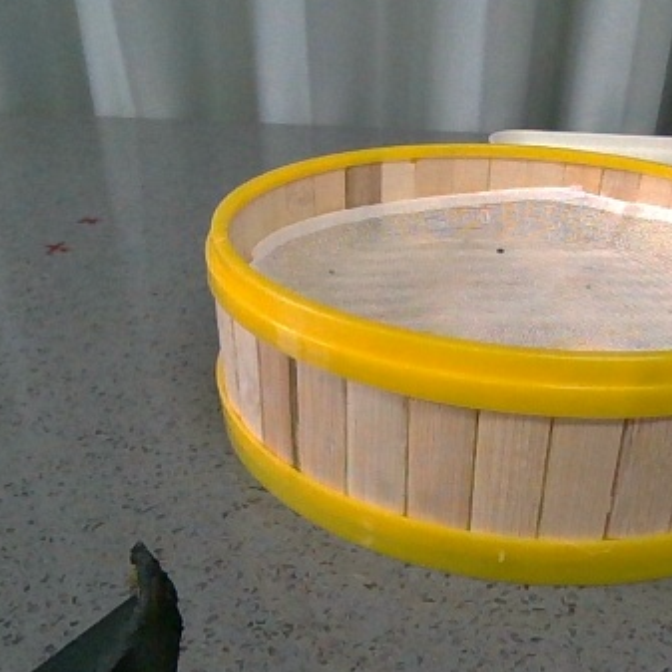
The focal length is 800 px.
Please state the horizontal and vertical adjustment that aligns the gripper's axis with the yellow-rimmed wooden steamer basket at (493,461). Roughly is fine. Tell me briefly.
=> Move 0.01m right and 0.03m down.
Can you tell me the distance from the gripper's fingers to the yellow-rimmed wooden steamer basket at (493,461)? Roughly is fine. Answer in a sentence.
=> The distance separating the yellow-rimmed wooden steamer basket from the fingertips is 0.09m.
